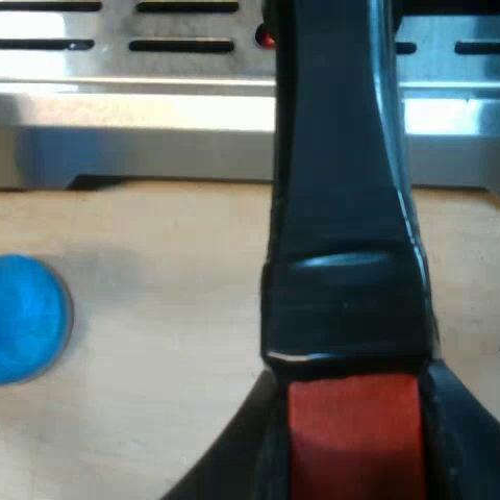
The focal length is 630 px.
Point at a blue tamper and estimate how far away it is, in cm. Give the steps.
Position in the image: (26, 318)
Edges: (34, 257), (34, 377)
Size in the image = 377 − 257 = 120 px
Actual size ≈ 4.6 cm
Distance from the camera = focal length × actual size ÷ size in the image = 630 × 4.6 ÷ 120 = 24.1 cm
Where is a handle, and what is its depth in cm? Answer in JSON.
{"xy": [346, 208], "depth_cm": 9.5}
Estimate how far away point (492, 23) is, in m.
0.208
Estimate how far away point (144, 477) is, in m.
0.233
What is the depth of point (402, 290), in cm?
9.1
